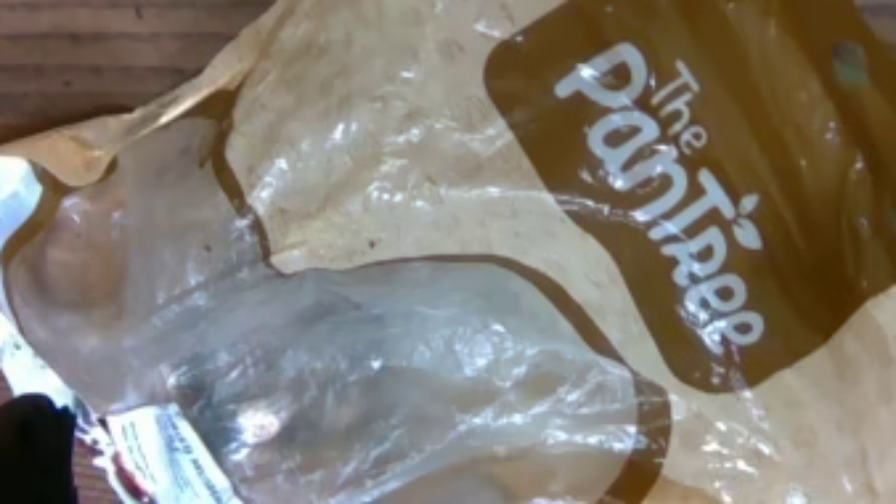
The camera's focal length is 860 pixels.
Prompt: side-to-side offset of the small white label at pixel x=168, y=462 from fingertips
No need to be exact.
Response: Left 3 in

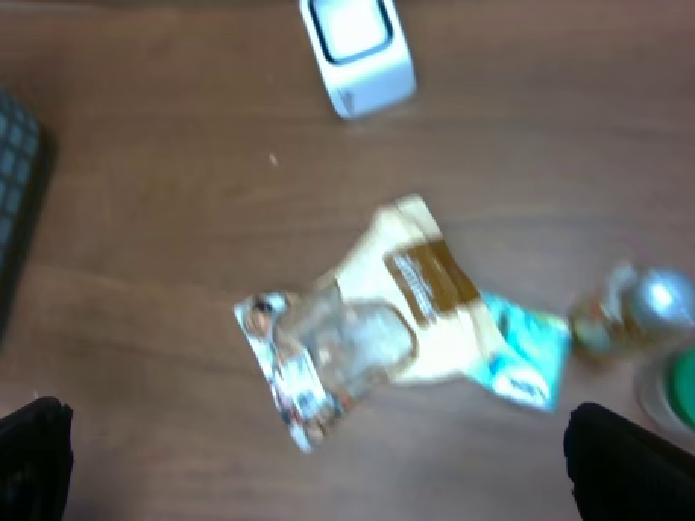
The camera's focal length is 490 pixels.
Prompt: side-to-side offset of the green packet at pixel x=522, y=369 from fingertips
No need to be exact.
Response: Right 6 in

